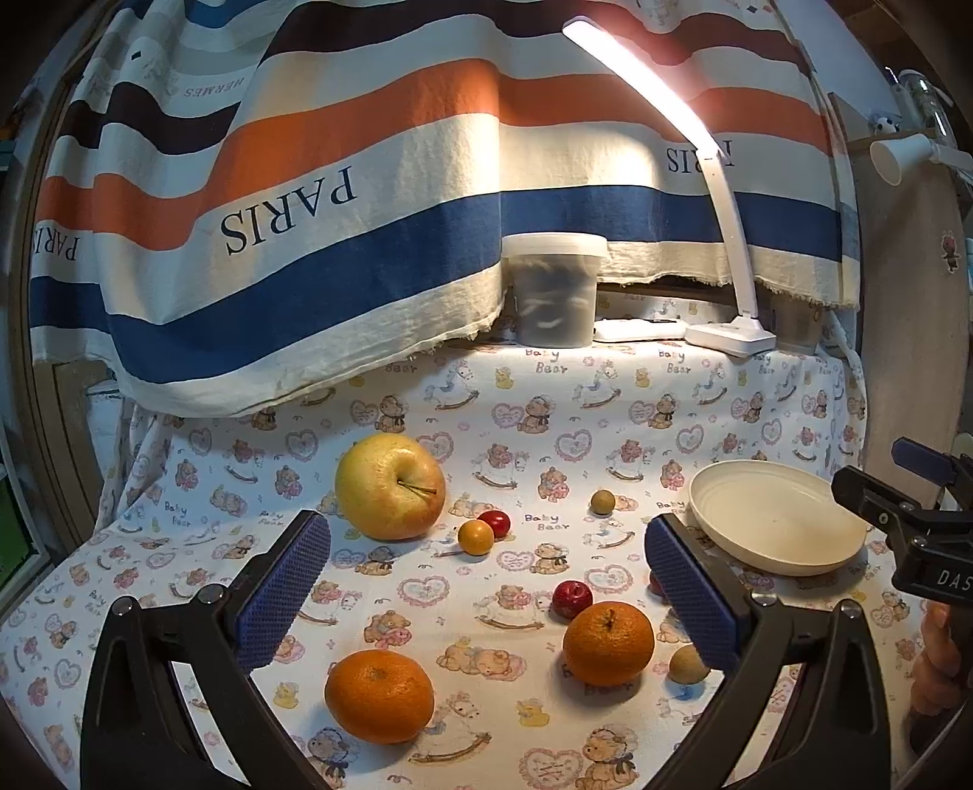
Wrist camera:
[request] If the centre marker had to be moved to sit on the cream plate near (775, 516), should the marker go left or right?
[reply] Right.
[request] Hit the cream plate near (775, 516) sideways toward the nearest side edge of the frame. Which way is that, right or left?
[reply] Right.
